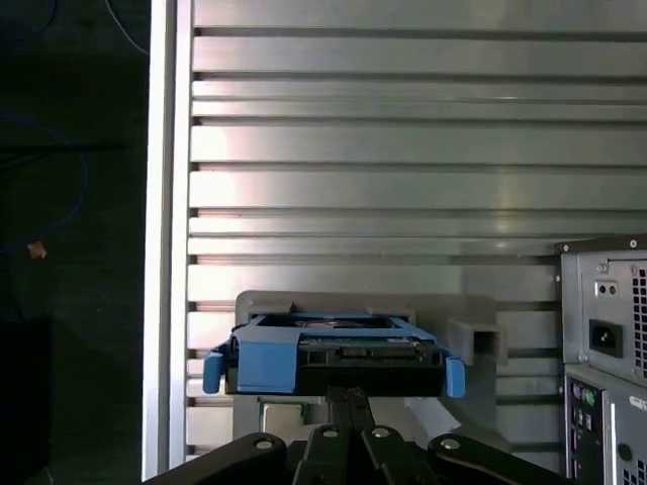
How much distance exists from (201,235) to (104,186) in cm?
96.2

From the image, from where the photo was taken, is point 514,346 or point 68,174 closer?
point 514,346

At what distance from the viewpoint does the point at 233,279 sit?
33.7cm

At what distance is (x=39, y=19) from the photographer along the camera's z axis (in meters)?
1.162

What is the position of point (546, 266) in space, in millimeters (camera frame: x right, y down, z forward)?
(191, 17, 341)

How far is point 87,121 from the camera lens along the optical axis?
1.146 meters

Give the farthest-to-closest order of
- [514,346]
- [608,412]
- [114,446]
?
[114,446]
[514,346]
[608,412]

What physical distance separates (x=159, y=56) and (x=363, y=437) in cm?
35.4

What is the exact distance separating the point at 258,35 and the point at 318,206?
0.160 m

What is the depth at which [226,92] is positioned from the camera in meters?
0.344

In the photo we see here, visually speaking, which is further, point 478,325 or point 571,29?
point 571,29

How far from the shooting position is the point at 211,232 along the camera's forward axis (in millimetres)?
339

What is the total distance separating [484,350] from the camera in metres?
0.314

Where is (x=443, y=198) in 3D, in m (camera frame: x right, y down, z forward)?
(0.103, -0.041, 0.342)

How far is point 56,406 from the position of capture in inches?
43.22

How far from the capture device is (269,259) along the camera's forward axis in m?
0.339

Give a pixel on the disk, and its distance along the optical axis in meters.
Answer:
(334,354), 0.184 meters

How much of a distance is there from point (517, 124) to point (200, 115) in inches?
10.86
